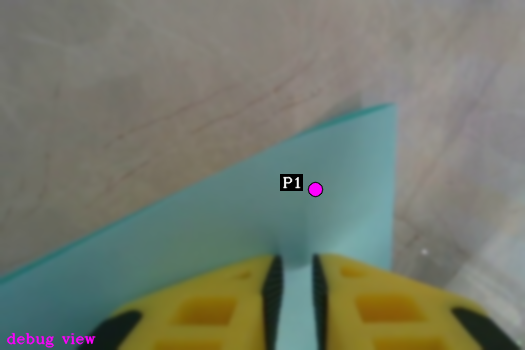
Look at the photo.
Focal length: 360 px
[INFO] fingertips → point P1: 2.2 centimetres.
